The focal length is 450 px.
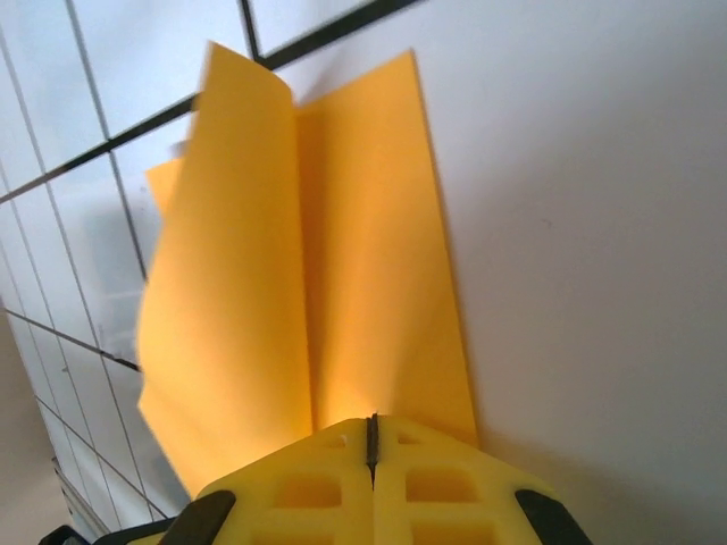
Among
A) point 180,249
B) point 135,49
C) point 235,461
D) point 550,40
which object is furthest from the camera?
point 135,49

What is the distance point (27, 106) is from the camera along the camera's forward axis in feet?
0.740

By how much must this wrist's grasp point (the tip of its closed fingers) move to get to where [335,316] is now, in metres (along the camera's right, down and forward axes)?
(-0.008, -0.026, 0.009)

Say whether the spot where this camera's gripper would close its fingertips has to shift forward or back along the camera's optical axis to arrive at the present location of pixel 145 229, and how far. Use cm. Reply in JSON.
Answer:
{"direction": "forward", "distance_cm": 7.5}

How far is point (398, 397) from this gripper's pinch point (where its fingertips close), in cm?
1.1

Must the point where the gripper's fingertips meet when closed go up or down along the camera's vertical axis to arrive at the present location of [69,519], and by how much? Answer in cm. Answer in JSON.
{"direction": "down", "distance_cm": 27.6}

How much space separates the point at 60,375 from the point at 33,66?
256mm

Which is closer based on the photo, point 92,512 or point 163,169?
point 163,169

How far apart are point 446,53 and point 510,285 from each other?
0.039 m

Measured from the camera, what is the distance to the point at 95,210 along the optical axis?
199 mm

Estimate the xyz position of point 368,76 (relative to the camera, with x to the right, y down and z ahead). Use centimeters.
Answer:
(0.1, -3.7, 8.1)

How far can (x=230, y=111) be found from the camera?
0.276 ft

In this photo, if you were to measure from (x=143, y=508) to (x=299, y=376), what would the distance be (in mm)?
265

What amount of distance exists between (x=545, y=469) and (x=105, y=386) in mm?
276

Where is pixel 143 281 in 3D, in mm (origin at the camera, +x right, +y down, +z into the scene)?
(-90, 1, 183)

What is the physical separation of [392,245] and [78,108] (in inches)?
6.46

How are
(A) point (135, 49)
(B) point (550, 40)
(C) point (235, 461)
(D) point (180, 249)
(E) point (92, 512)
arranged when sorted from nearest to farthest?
1. (B) point (550, 40)
2. (D) point (180, 249)
3. (C) point (235, 461)
4. (A) point (135, 49)
5. (E) point (92, 512)

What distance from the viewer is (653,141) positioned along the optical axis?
0.056 m

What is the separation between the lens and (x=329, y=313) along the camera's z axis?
10.4 cm

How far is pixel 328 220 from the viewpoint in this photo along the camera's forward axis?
97 mm

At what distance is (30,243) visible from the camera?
12.06 inches

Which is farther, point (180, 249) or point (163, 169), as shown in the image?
point (163, 169)

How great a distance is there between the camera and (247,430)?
107 millimetres

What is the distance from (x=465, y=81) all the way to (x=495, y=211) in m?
0.021

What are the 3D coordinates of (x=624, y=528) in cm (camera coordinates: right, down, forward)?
(4.3, 4.1, 7.2)

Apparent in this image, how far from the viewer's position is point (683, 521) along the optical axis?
6.6cm

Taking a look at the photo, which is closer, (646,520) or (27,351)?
(646,520)
